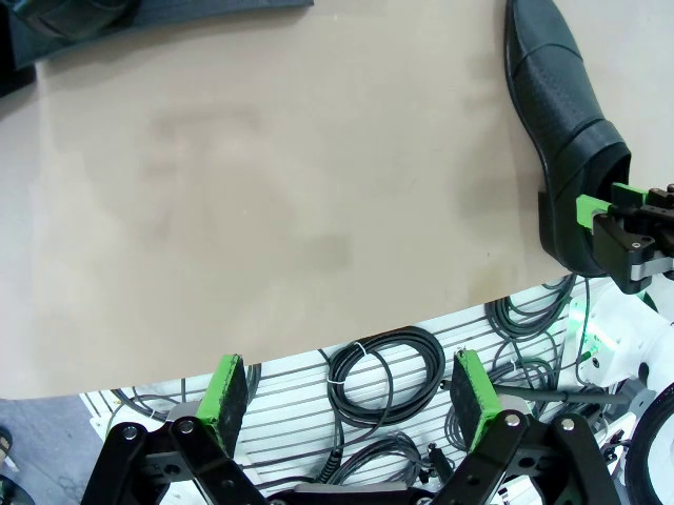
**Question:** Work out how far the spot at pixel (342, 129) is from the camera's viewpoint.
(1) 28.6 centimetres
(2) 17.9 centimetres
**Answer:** 1

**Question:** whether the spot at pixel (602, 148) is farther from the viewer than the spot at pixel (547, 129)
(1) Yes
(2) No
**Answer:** 2

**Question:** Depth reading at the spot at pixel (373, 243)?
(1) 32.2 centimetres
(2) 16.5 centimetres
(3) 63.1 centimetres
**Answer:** 1

